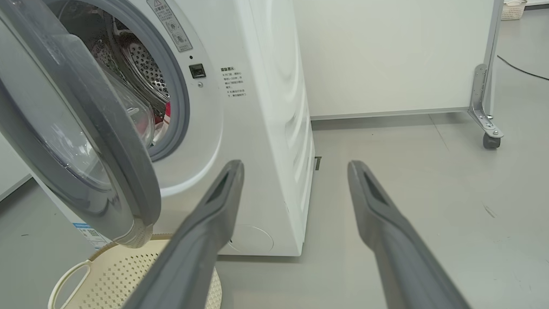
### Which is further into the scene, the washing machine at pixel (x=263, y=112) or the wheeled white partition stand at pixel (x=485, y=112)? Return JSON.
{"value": "wheeled white partition stand"}

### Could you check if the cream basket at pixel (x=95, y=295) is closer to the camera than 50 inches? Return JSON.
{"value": true}

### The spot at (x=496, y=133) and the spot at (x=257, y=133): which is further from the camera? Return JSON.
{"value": "spot at (x=496, y=133)"}

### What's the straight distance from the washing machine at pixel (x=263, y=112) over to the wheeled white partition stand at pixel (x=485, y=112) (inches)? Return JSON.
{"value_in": 37.7}

